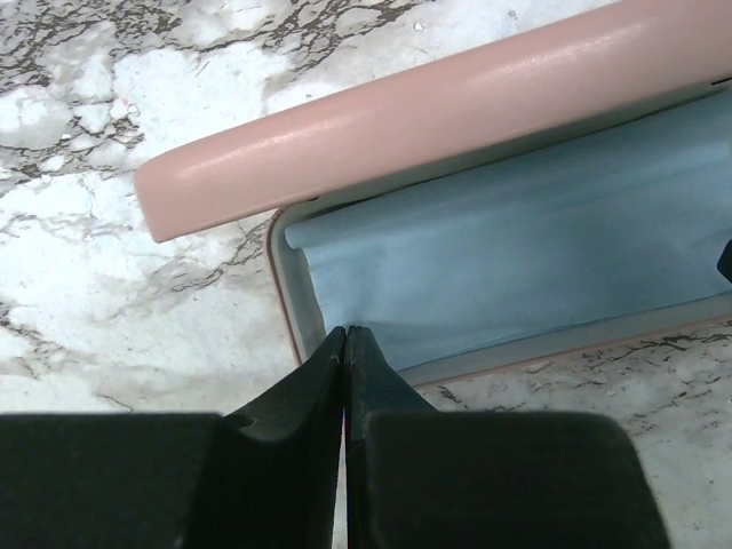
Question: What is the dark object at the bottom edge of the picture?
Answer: It looks like the black jaws of the gripper.

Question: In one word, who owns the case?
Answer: Unknown

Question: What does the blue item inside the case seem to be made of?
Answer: It seems to be made of soft fabric.

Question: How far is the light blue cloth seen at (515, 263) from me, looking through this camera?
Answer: 14.6 cm

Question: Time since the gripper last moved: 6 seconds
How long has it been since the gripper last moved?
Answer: It has been 6 seconds since the gripper last moved.

